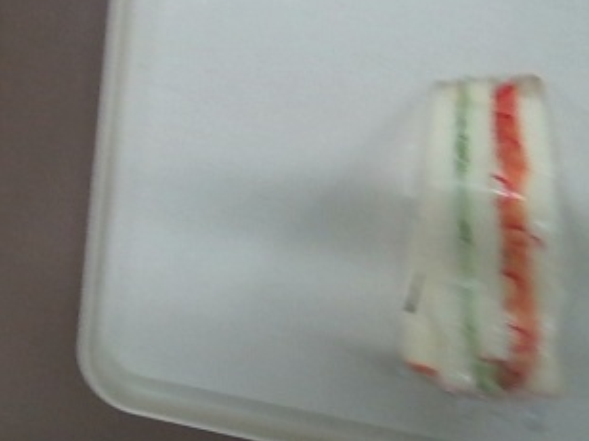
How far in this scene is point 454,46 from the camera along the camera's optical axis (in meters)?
0.342

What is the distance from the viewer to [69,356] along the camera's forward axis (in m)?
0.406

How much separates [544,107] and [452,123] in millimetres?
42

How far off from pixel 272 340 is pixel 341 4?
17.2 cm

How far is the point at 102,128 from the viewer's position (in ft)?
1.212

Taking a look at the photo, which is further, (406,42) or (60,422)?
(60,422)

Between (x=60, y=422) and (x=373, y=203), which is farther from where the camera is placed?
(x=60, y=422)

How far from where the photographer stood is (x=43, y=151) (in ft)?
1.236

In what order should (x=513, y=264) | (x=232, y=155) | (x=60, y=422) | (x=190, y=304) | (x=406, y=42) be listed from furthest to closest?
1. (x=60, y=422)
2. (x=190, y=304)
3. (x=232, y=155)
4. (x=406, y=42)
5. (x=513, y=264)

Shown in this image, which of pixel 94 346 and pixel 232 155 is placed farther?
pixel 94 346

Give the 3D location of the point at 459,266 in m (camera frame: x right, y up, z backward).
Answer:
(0.070, -0.020, -0.319)

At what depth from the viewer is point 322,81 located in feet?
1.156

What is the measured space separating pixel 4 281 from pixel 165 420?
0.385 feet

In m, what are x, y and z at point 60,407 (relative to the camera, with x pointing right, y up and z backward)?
(-0.135, -0.108, -0.415)

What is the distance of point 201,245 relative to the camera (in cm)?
38.0

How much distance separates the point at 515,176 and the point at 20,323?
0.271 metres

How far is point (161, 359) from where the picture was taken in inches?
15.75

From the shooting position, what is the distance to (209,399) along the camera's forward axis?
1.324 feet

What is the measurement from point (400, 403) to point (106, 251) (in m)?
0.174

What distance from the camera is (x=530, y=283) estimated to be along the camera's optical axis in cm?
30.6

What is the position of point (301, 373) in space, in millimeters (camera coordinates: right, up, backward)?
(3, -81, -394)

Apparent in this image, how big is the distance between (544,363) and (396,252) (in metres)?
0.092

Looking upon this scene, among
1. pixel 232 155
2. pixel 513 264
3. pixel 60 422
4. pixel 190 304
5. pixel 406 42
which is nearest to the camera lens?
pixel 513 264
